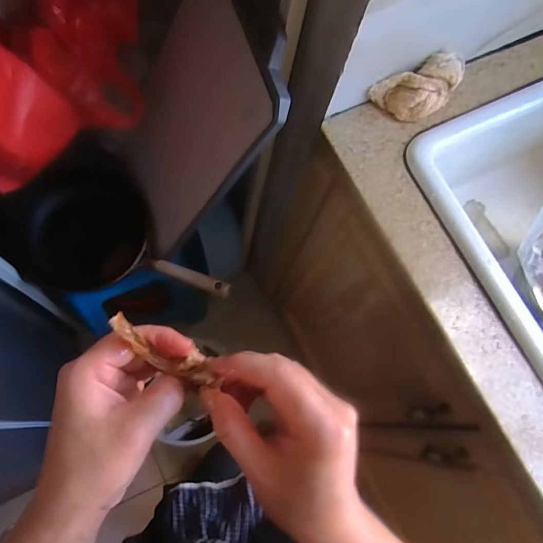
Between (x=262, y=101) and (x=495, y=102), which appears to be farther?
(x=495, y=102)

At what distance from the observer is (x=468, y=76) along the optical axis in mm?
735

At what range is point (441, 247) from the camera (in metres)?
0.614

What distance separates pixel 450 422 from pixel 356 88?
521 mm

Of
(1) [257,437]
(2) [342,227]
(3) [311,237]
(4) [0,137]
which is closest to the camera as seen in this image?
(1) [257,437]

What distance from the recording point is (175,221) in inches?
32.06

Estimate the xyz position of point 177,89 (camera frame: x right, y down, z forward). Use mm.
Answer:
(-182, -323, 780)

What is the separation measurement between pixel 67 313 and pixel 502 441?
34.60 inches

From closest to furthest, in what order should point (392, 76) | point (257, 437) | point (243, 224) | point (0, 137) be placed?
point (257, 437)
point (0, 137)
point (392, 76)
point (243, 224)

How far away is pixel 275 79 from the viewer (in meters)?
0.593

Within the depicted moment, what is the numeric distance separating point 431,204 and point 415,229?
4.6 centimetres

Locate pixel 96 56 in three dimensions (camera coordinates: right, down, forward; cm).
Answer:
(-33.1, -38.6, 77.2)

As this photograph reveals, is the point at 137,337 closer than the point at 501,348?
Yes

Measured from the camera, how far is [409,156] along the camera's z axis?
658mm

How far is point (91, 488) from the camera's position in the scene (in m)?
0.178

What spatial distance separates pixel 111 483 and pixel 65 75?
0.755 m

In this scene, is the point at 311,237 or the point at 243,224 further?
the point at 243,224

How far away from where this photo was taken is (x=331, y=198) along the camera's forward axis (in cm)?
74.0

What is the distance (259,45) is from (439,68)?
257 mm

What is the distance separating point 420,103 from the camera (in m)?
0.661

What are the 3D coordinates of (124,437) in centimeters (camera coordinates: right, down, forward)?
(-7.8, 8.7, 18.8)

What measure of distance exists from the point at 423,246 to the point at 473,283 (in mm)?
84

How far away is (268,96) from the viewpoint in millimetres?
600
